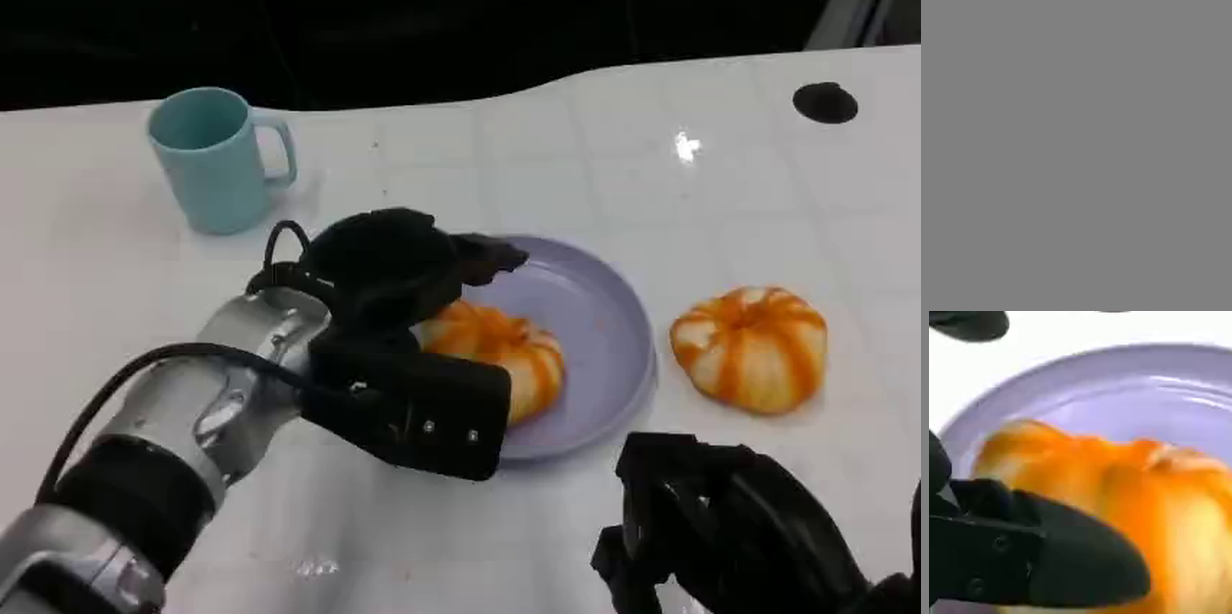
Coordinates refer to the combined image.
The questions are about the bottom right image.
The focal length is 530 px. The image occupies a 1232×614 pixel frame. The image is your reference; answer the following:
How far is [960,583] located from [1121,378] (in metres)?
0.203

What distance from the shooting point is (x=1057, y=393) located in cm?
28.1

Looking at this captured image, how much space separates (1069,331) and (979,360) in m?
0.069

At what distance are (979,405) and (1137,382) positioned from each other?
0.088m

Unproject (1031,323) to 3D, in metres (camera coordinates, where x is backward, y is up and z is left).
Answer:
(-0.397, 0.107, 0.038)

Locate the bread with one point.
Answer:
[1150,539]

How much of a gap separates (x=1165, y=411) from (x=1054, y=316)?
0.524 feet

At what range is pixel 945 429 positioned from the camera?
0.803 ft

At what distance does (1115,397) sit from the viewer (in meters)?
0.286

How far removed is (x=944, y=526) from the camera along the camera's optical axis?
98 mm

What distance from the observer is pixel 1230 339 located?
0.349m

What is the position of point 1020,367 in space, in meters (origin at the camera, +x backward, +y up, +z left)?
(-0.349, 0.064, 0.040)

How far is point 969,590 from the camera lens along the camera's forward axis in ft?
0.338

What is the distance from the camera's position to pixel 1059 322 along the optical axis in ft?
1.291

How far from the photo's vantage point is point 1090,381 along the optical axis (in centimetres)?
28.5
